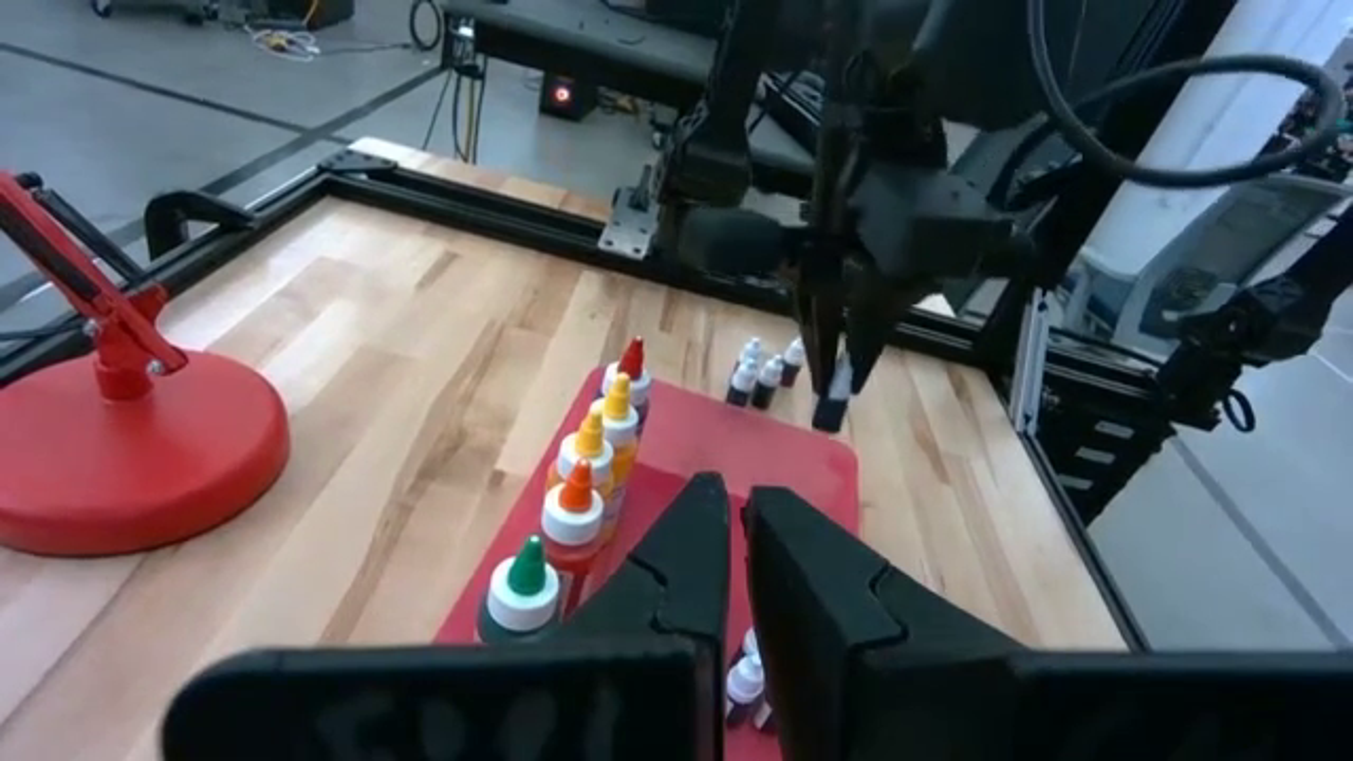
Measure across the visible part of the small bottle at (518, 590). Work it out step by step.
True size ≈ 2.8 cm
Edges: (488, 588), (560, 593)
Size in the image = √((560 - 488)² + (593 - 588)²) = 72 px
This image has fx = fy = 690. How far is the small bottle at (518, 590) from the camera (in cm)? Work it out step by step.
Depth = focal length · true size / size in the image = 690 · 2.8 / 72 = 26.8 cm
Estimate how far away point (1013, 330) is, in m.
0.733
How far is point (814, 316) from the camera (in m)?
0.371
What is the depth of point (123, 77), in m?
2.942
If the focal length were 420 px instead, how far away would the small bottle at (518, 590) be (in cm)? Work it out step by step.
Depth = focal length · true size / size in the image = 420 · 2.8 / 72 = 16.3 cm
